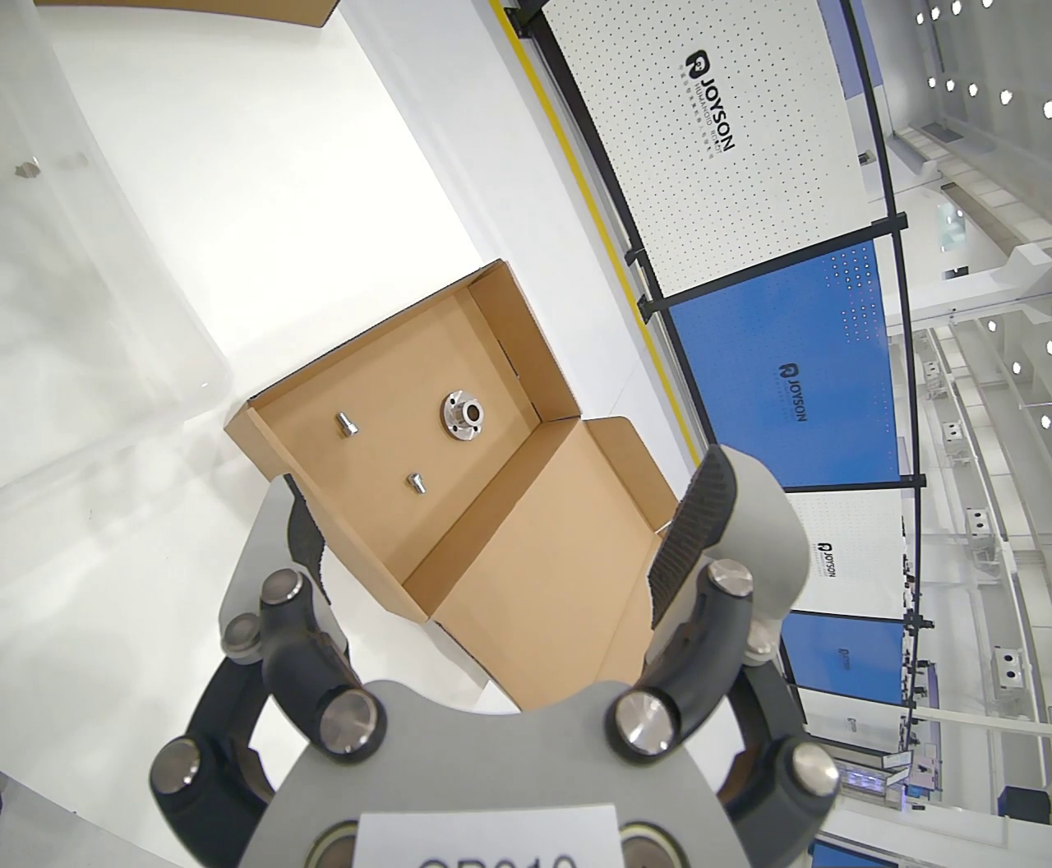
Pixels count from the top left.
| the hub width across | 4.7 cm |
| distance from camera to the hub | 42.0 cm |
